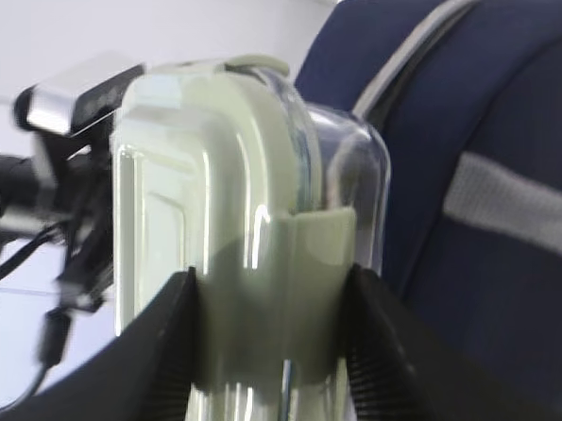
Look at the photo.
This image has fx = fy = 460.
far object the spot at 345,235 vs the spot at 1,385:
The spot at 1,385
depth of the spot at 151,4:
0.932 m
proximity winner the spot at 68,418 vs the spot at 229,396:
The spot at 68,418
